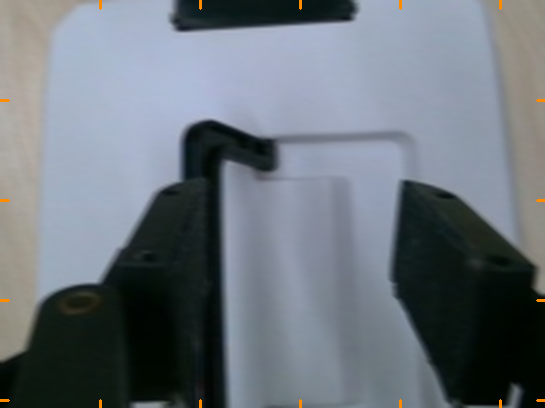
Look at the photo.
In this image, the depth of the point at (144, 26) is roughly 18.6 centimetres.
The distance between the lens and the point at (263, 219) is 17.9 centimetres.
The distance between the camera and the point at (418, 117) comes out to 18.2 centimetres.
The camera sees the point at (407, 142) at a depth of 18.2 centimetres.
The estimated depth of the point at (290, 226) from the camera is 17.9 centimetres.
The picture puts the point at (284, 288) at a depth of 17.7 centimetres.
